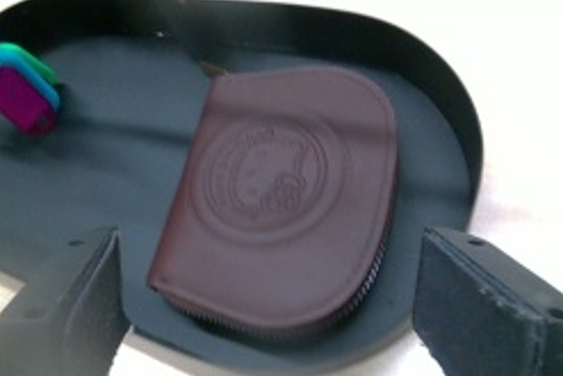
With the brown pouch at x=276, y=224 as the goal, is the required motion of the black oval tray at x=5, y=192 to the left or to the right in the image? Format: JSON
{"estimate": "right"}

From the camera's point of view, does the brown pouch at x=276, y=224 need to move closer or farther to get to the black oval tray at x=5, y=192? Format: JSON
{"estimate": "farther"}

For grasp planning: is the width of the brown pouch at x=276, y=224 less than 60 mm? Format: JSON
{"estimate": false}

